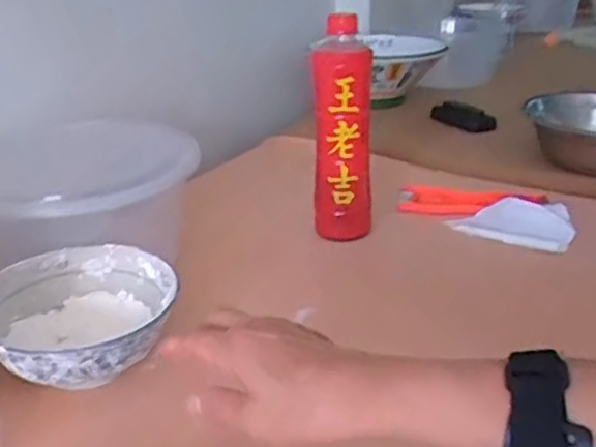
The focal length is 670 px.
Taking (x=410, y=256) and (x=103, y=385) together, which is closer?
(x=103, y=385)

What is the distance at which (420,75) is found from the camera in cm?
112.2

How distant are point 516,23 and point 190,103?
2.170 ft

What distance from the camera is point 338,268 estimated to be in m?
0.88

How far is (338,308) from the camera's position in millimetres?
904

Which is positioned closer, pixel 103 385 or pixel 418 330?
pixel 103 385

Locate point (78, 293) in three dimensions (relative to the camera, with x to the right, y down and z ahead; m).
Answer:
(-0.184, 0.059, 0.564)

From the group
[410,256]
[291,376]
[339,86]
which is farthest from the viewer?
[410,256]

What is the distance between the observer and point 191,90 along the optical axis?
1361 mm

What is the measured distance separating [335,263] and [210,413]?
51.4cm

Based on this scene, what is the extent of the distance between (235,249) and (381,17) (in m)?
0.66

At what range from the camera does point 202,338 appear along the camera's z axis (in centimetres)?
38.3

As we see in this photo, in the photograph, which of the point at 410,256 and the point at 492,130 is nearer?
the point at 410,256

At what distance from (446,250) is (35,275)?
44.0cm

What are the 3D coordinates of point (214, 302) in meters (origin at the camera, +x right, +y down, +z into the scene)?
(-0.125, 0.118, 1.006)

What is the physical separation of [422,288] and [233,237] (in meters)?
0.30

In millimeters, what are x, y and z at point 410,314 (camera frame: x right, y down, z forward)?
(143, 116, 857)

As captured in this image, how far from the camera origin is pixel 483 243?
2.363 ft

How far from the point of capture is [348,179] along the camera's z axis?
0.69 meters

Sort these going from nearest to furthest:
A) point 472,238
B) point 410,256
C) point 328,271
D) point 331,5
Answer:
point 472,238 < point 410,256 < point 328,271 < point 331,5

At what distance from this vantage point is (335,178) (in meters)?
0.69

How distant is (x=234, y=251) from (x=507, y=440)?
2.281 feet

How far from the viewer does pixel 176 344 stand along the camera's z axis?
398 millimetres
